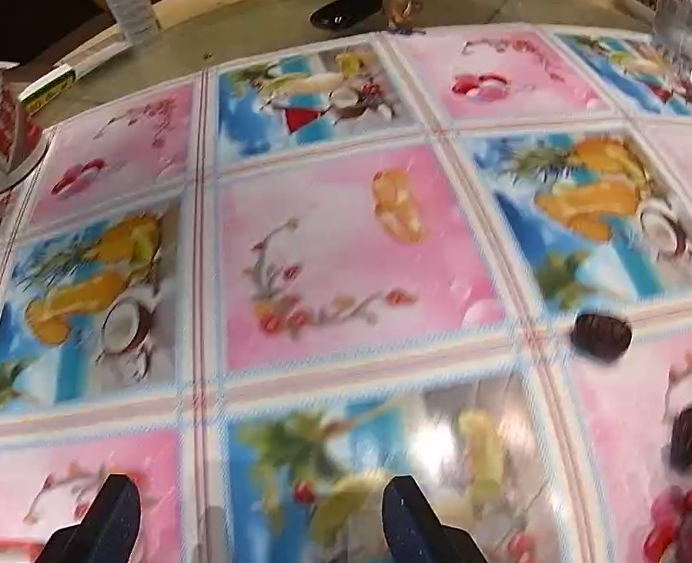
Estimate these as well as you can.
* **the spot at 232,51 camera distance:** 38 centimeters
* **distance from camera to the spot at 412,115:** 29 centimeters
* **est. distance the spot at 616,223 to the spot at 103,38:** 62 centimeters
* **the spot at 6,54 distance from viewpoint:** 112 centimeters
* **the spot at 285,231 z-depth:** 24 centimeters
